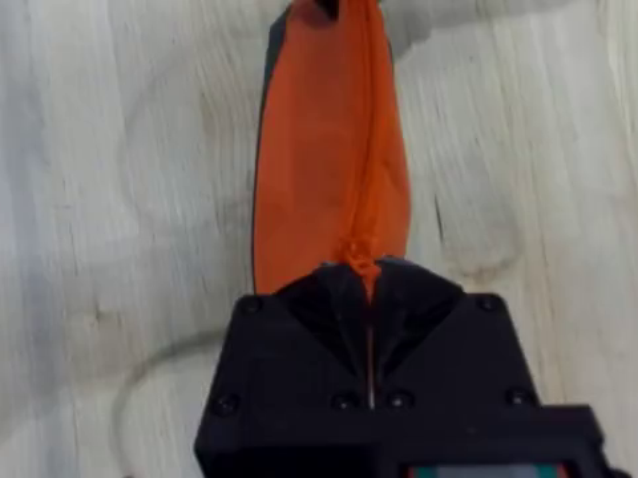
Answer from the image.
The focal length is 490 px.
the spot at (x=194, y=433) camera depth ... 0.292 meters.
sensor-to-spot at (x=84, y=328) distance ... 0.296 meters.
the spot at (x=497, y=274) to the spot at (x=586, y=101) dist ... 0.134 meters.
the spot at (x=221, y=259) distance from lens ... 0.300 meters.
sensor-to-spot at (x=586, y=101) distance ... 0.311 meters.
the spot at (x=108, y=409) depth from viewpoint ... 0.293 meters.
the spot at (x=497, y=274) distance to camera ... 0.301 meters.
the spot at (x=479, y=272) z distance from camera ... 0.301 meters.
